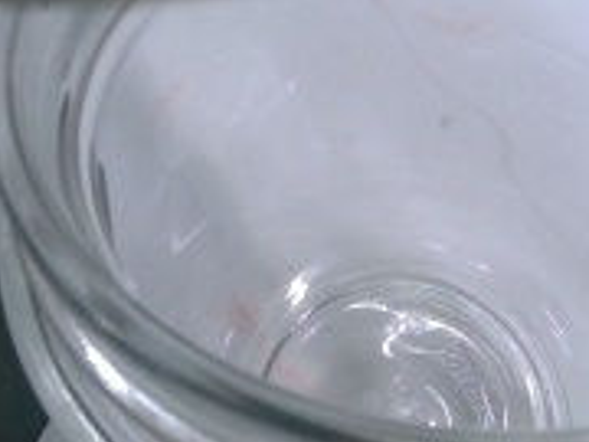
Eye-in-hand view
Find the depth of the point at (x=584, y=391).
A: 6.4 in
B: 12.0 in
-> A: 6.4 in
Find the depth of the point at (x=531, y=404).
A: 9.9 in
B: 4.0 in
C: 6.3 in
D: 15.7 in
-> C: 6.3 in
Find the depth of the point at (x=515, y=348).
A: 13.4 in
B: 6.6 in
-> B: 6.6 in
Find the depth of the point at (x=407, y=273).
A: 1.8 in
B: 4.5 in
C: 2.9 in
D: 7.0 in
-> D: 7.0 in
